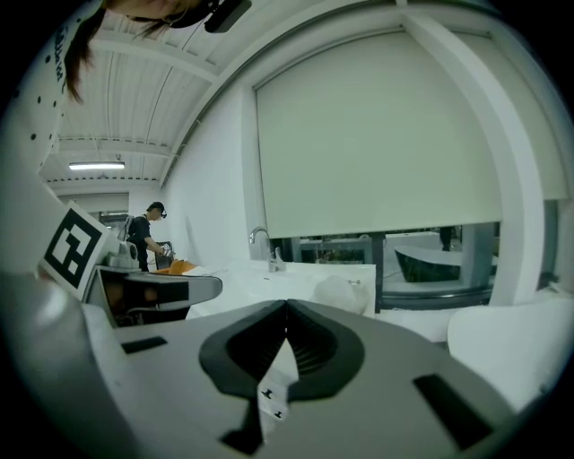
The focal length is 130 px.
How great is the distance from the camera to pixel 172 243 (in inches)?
98.63

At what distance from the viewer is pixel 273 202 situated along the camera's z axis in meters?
0.993

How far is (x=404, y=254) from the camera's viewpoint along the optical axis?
1048 millimetres

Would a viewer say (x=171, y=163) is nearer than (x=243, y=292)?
No

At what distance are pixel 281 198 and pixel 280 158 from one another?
30.6 centimetres

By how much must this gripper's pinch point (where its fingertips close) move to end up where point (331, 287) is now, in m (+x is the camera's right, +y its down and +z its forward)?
(0.135, 0.115, 0.264)

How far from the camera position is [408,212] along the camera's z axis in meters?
0.529

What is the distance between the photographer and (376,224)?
626 mm

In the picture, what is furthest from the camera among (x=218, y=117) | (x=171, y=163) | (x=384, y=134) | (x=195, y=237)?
(x=171, y=163)

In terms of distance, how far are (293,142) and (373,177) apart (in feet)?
1.903

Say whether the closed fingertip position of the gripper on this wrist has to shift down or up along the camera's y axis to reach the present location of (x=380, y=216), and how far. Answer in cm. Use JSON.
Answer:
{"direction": "up", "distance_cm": 12.4}

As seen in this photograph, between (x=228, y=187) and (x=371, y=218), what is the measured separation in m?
1.042

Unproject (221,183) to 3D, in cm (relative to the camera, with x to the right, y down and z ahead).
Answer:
(-57.6, -41.2, 108.1)

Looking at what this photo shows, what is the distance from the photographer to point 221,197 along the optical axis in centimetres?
110.1

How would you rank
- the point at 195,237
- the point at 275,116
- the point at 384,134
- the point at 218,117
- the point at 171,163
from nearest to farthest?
the point at 384,134
the point at 275,116
the point at 218,117
the point at 195,237
the point at 171,163

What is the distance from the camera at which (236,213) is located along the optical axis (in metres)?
0.987

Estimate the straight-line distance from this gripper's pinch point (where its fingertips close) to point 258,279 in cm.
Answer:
66.4

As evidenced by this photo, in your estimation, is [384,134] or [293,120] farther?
[293,120]

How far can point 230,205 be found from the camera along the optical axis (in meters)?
1.020

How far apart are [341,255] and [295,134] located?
116.3cm

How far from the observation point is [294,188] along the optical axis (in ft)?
2.900

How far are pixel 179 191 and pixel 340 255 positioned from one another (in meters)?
2.608

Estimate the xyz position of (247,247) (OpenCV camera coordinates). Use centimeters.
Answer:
(-28.6, 12.6, 94.2)

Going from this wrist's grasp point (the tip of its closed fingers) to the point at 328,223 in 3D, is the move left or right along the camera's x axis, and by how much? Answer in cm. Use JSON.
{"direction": "right", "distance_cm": 24.6}

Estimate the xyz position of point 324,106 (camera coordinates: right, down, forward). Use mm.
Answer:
(240, -822, 693)

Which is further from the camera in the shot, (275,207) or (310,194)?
(275,207)

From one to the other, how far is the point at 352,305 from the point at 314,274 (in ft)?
1.070
